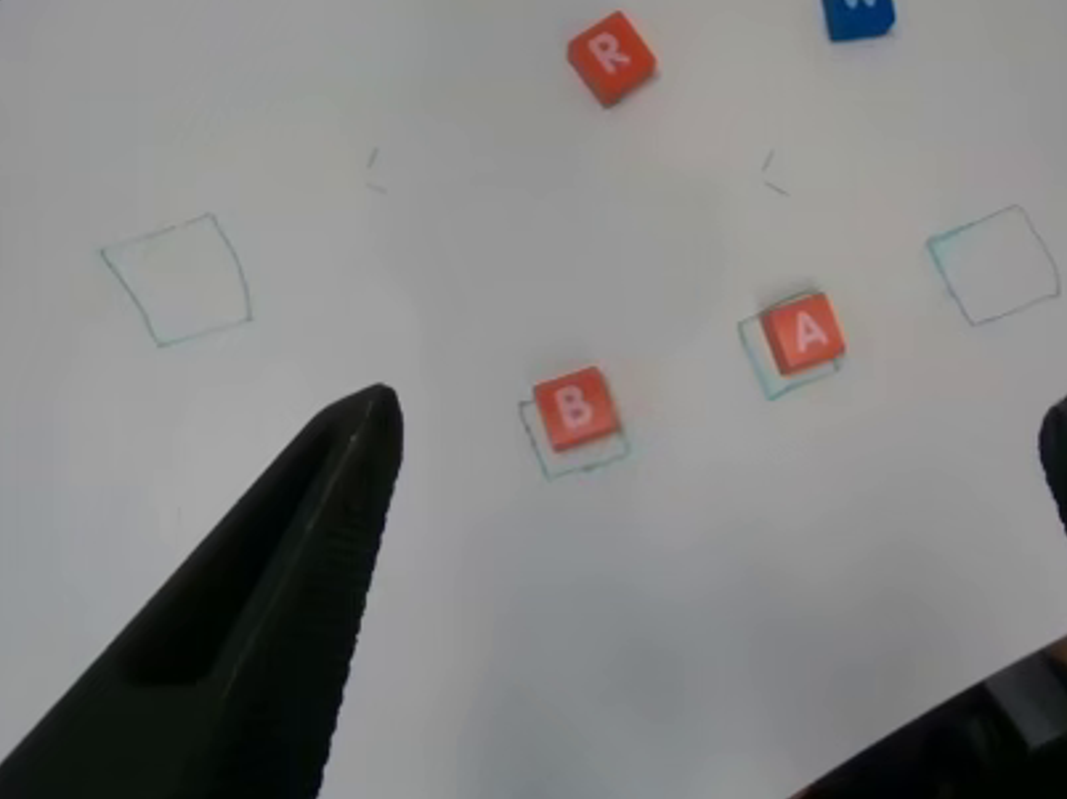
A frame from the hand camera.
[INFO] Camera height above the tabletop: 39.1 centimeters.
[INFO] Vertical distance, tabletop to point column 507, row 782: 0.0 centimeters.
